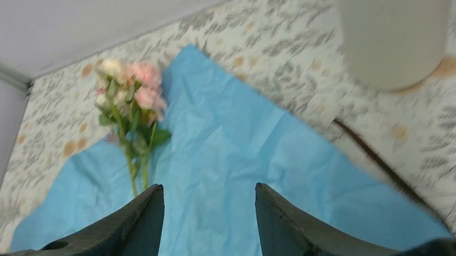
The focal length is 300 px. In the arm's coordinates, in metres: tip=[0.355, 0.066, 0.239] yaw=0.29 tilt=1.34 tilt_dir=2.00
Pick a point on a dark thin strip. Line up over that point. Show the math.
Dark thin strip: pixel (404, 186)
Going straight down, the gripper lands at: (313, 244)
Gap right in the picture ≈ 0.100 m
Gap up in the picture ≈ 0.051 m
Picture right, in the arm's axes = (cos(yaw), sin(yaw)) = (cos(0.29), sin(0.29)) = (0.958, 0.286)
Picture up, in the arm's axes = (-sin(yaw), cos(yaw)) = (-0.286, 0.958)
Move = gap right × picture right + gap up × picture up = 0.100 × (0.958, 0.286) + 0.051 × (-0.286, 0.958) = (0.081, 0.077) m
New position = tip + move = (0.355, 0.066) + (0.081, 0.077) = (0.436, 0.143) m
Length of the move = √(0.081² + 0.077²) = 0.112 m
Lined up before the move (within 0.02 m)? 0.112 ≥ 0.02, so no
